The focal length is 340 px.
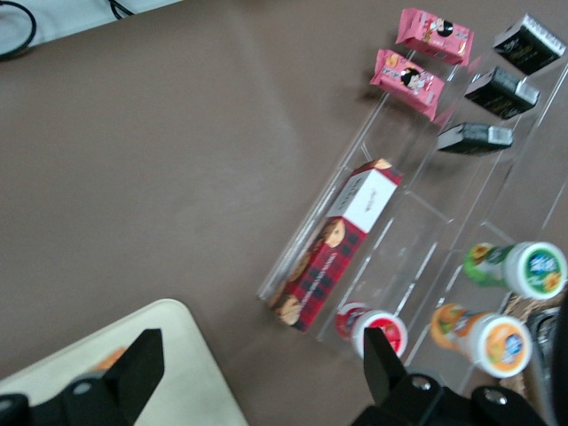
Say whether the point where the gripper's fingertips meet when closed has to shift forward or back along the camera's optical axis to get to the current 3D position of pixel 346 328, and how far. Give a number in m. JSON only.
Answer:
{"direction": "forward", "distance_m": 0.246}

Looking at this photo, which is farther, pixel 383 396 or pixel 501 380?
pixel 501 380

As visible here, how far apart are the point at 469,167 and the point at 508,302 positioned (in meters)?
0.235

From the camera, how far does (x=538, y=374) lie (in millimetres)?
506

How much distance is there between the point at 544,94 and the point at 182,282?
0.712m

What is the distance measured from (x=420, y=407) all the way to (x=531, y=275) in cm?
31.3

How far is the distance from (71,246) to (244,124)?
302 mm

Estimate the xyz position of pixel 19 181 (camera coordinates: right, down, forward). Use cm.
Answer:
(-37.1, -4.4, 46.8)

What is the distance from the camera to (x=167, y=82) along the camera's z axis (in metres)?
0.513

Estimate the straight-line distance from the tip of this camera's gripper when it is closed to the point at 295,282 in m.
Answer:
0.276

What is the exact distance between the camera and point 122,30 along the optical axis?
1.667 ft

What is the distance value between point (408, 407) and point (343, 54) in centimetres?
57.4

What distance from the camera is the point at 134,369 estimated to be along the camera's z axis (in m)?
0.113

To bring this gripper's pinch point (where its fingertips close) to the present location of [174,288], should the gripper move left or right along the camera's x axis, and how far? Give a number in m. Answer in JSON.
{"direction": "left", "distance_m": 0.153}

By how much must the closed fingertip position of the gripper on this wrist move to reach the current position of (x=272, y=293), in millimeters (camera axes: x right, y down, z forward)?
(-12, 65, 352)

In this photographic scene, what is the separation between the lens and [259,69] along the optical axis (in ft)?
1.764

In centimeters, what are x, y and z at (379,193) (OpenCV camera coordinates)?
(11.6, -2.5, 43.5)

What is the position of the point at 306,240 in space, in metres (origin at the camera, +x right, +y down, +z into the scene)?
(0.029, 0.040, 0.523)

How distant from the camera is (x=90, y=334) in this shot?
0.467 meters

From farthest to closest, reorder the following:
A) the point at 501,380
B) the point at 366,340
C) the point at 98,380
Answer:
1. the point at 501,380
2. the point at 366,340
3. the point at 98,380

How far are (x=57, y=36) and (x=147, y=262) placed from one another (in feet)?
1.163

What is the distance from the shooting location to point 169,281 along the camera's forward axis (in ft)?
1.606

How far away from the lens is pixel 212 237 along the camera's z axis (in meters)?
0.505

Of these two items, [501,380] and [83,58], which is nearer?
[83,58]

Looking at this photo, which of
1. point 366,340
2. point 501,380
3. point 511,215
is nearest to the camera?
point 366,340

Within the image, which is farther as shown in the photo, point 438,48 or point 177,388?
point 438,48

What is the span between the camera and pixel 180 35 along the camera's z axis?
1.711 ft
